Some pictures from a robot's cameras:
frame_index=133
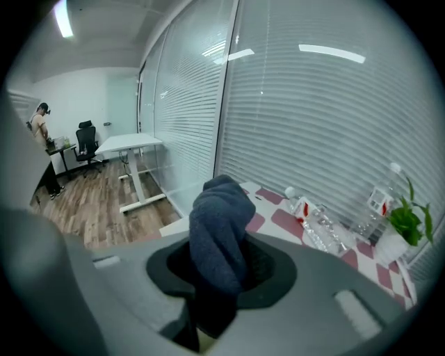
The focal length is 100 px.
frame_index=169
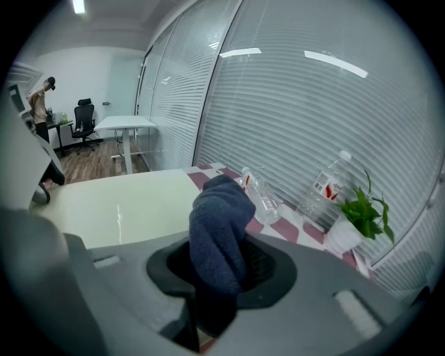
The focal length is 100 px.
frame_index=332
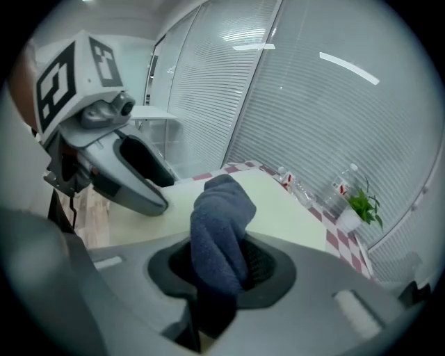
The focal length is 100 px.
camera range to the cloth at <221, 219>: 7.5 cm.
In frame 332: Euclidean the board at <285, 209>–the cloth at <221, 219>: 16.0 cm.
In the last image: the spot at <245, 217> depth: 9.4 cm.
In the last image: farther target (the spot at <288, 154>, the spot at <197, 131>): The spot at <197, 131>.
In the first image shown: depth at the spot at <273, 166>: 35.4 cm.
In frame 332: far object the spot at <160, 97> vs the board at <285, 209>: The spot at <160, 97>.
